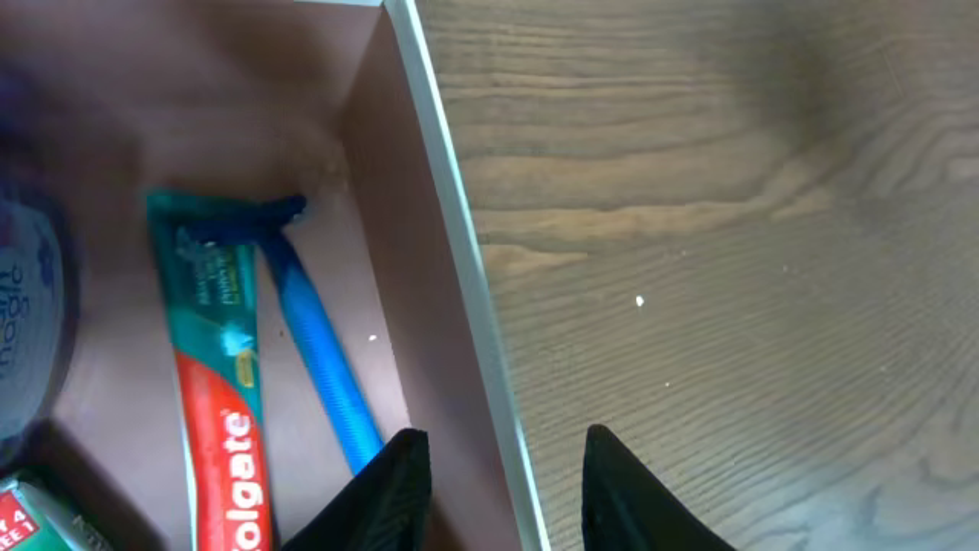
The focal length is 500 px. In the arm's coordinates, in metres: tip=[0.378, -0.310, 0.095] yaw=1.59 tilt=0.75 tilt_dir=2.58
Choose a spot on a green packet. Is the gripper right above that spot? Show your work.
Green packet: at (42, 527)
Spot straight below the gripper: (368, 403)
Offset right in the image ~ -0.085 m
Offset up in the image ~ -0.025 m
Image right, in the arm's axes = (cos(yaw), sin(yaw)) = (cos(1.59), sin(1.59)) = (-0.019, 1.000)
Image up, in the arm's axes = (-sin(yaw), cos(yaw)) = (-1.000, -0.019)
Move = offset right * image right + offset up * image up = -0.085 * (-0.019, 1.000) + (-0.025) * (-1.000, -0.019) = (0.027, -0.085) m
New position = tip + move = (0.378, -0.310) + (0.027, -0.085) = (0.405, -0.395) m
Distance to move = sqrt(0.027**2 + (-0.085)**2) = 0.089 m
Lined up (within 0.02 m)? 0.089 >= 0.02, so no
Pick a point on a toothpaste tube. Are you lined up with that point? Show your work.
Toothpaste tube: at (205, 273)
Spot straight below the gripper: (368, 403)
Offset right in the image ~ -0.056 m
Offset up in the image ~ 0.044 m
Image right, in the arm's axes = (cos(yaw), sin(yaw)) = (cos(1.59), sin(1.59)) = (-0.019, 1.000)
Image up, in the arm's axes = (-sin(yaw), cos(yaw)) = (-1.000, -0.019)
Move = offset right * image right + offset up * image up = -0.056 * (-0.019, 1.000) + 0.044 * (-1.000, -0.019) = (-0.043, -0.057) m
New position = tip + move = (0.378, -0.310) + (-0.043, -0.057) = (0.335, -0.367) m
Distance to move = sqrt((-0.043)**2 + (-0.057)**2) = 0.071 m
Lined up (within 0.02 m)? 0.071 >= 0.02, so no
